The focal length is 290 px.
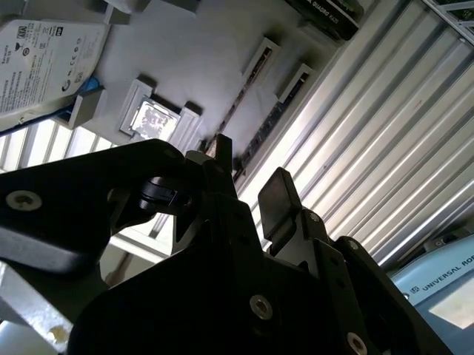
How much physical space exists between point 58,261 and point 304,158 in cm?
26.1

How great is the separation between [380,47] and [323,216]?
17.7 centimetres

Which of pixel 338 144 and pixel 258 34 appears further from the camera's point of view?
pixel 338 144

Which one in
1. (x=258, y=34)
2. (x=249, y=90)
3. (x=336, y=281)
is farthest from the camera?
(x=249, y=90)

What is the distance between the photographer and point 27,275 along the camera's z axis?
2.44 inches

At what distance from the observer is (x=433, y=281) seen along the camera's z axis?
0.321 m

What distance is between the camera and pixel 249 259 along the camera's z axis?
7.4 centimetres

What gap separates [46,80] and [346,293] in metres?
0.216

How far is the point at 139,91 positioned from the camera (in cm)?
25.7

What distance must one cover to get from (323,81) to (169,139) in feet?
0.492

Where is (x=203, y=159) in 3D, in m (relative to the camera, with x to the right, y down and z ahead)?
(-0.014, -0.007, 0.121)

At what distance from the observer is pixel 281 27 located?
0.238 meters

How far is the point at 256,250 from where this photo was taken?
7.8 centimetres

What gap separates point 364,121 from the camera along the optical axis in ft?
0.913

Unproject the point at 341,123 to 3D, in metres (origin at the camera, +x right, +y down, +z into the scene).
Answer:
(0.101, -0.052, 0.279)

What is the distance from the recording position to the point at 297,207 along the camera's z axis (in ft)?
0.411

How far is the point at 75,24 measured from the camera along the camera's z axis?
191mm

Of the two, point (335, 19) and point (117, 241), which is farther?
point (117, 241)

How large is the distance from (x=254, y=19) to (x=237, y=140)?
10.5 centimetres

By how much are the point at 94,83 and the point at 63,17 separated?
86 millimetres

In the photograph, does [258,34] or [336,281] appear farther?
[258,34]

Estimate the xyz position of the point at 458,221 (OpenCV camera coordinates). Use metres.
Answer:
(0.252, 0.051, 0.329)

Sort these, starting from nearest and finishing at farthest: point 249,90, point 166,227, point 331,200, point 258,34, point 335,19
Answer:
point 335,19 < point 258,34 < point 249,90 < point 331,200 < point 166,227
